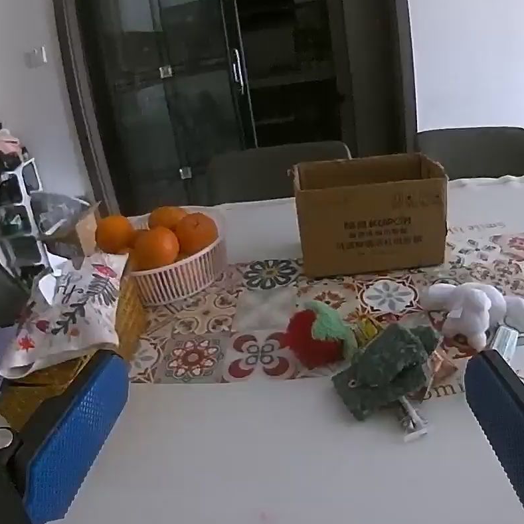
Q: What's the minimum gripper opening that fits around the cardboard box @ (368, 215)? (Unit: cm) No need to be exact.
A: 23
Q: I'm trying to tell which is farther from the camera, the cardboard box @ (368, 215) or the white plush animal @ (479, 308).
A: cardboard box
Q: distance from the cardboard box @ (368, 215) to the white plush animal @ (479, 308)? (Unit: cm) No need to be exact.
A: 22
